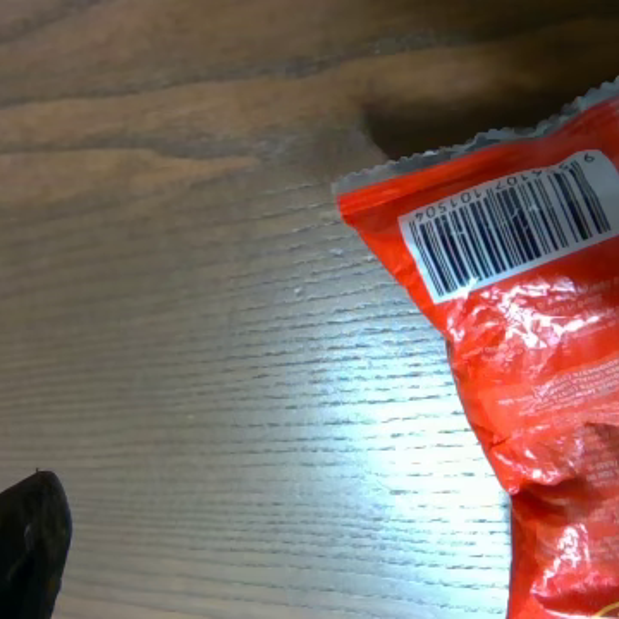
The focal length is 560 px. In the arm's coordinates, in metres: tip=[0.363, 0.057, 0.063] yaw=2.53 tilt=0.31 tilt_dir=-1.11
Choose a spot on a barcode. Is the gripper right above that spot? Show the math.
Barcode: at (533, 215)
Spot straight below the gripper: (405, 356)
Gap right in the picture ~ 0.030 m
Gap up in the picture ~ 0.046 m
Picture right, in the arm's axes = (cos(yaw), sin(yaw)) = (cos(2.53), sin(2.53)) = (-0.819, 0.574)
Picture up, in the arm's axes = (-sin(yaw), cos(yaw)) = (-0.574, -0.819)
Move = gap right * picture right + gap up * picture up = 0.030 * (-0.819, 0.574) + 0.046 * (-0.574, -0.819) = (-0.051, -0.020) m
New position = tip + move = (0.363, 0.057) + (-0.051, -0.020) = (0.312, 0.037) m
Length of the move = sqrt((-0.051)**2 + (-0.020)**2) = 0.055 m
Lined up (within 0.02 m)? 0.055 >= 0.02, so no
